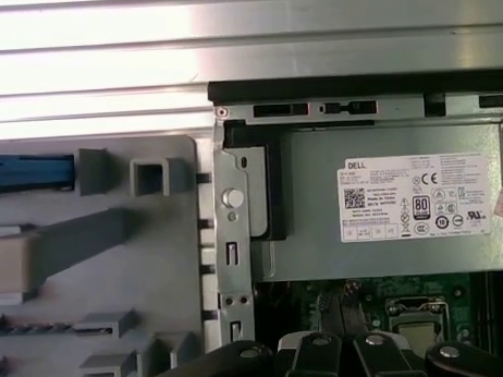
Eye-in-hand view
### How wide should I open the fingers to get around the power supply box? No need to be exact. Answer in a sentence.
It's about 8 centimetres across.

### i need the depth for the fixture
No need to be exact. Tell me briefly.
Looks like 34 centimetres.

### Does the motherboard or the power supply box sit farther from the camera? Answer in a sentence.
The motherboard is the farther one.

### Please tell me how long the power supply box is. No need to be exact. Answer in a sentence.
It measures roughly 11 centimetres.

